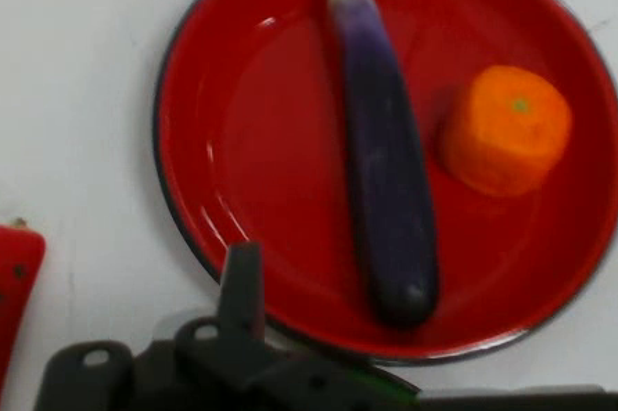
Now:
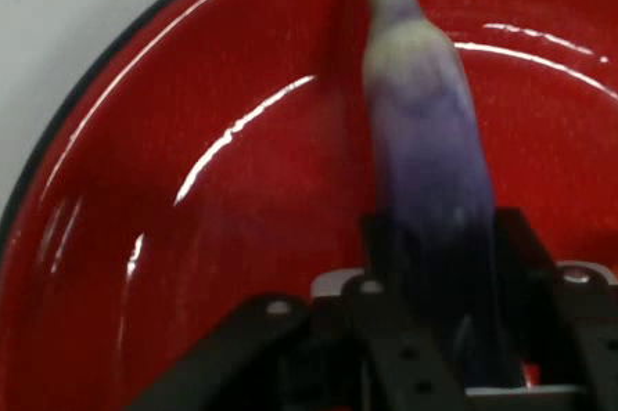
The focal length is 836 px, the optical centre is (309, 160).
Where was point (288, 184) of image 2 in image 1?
[291, 62]
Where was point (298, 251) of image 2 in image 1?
[296, 91]
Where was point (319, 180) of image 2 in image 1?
[306, 60]
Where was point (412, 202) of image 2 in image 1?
[347, 42]
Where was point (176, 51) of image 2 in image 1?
out of view
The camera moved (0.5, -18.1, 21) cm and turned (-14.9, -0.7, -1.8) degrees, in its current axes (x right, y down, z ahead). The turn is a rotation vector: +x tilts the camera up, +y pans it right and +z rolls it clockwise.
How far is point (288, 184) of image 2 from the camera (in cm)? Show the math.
In image 1: (291, 62)
Lens distortion: small
Without the rotation = (291, 62) rotated by (14.9, 0.7, 1.8) degrees = (307, -171)
Disparity in y = -171 − 184 = -355 px
Pixels from centre = -171 − 160 = -331 px
Depth = (focal length × move down − pixels from centre × move ahead) ÷ disparity = (836 × (-18.1) − (-331) × 21) ÷ (-355) = (-15131.6 − (-6951)) ÷ (-355) = -8180.6 ÷ (-355) = 23.0 cm
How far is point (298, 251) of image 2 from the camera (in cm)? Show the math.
In image 1: (296, 91)
Lens distortion: small
Without the rotation = (296, 91) rotated by (14.9, 0.7, 1.8) degrees = (312, -138)
Disparity in y = -138 − 251 = -389 px
Pixels from centre = -138 − 160 = -298 px
Depth = (focal length × move down − pixels from centre × move ahead) ÷ disparity = (836 × (-18.1) − (-298) × 21) ÷ (-389) = (-15131.6 − (-6258)) ÷ (-389) = -8873.6 ÷ (-389) = 22.8 cm
